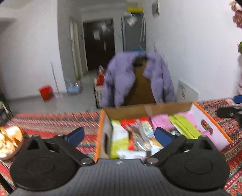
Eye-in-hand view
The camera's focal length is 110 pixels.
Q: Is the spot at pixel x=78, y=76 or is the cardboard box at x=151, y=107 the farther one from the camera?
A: the spot at pixel x=78, y=76
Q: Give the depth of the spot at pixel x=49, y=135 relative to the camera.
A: 33.3 centimetres
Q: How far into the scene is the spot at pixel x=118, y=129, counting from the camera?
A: 32.7 centimetres
